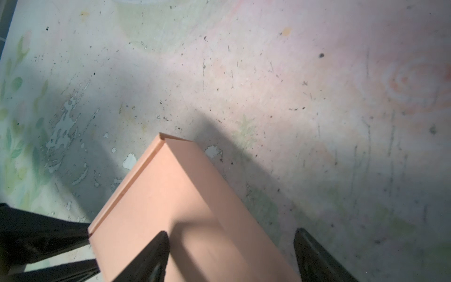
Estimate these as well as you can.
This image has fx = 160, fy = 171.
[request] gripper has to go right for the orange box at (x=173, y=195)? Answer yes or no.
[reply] no
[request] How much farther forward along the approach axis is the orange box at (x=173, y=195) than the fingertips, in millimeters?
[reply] about 15 millimeters
